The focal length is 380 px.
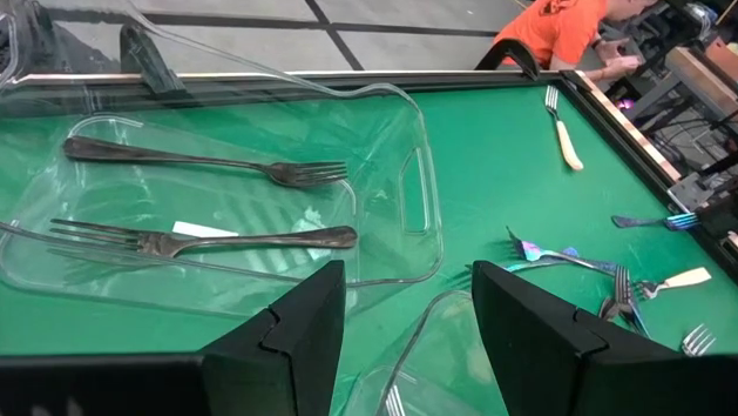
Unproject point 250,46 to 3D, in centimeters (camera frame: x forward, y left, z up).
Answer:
(171.8, 53.4, 72.7)

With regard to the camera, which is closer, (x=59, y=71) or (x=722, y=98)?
(x=59, y=71)

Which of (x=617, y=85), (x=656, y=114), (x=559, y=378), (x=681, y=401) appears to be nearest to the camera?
(x=681, y=401)

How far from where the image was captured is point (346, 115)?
1.181 ft

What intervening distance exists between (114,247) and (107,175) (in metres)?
0.061

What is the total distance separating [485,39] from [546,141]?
267.7cm

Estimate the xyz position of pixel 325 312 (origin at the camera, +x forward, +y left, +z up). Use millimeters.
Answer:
(78, 9, -21)

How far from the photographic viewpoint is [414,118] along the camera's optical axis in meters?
0.287

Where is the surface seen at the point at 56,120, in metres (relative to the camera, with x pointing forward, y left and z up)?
(0.280, 0.229, 0.064)

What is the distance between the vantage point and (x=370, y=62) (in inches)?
81.19

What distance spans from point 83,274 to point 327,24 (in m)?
2.139

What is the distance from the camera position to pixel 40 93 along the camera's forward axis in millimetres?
272

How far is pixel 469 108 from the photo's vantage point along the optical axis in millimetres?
548

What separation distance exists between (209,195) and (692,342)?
57.7cm

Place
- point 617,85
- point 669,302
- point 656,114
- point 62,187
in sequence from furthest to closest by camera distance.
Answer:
point 617,85
point 656,114
point 669,302
point 62,187

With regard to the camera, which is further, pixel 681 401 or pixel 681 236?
pixel 681 236

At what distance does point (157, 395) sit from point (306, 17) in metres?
2.283

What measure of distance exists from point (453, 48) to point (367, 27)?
0.675 m

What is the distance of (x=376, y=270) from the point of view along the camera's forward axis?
313mm

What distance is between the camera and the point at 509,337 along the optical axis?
82 mm

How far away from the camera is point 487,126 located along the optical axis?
541 millimetres

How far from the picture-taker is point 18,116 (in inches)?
10.67

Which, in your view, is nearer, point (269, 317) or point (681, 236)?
point (269, 317)
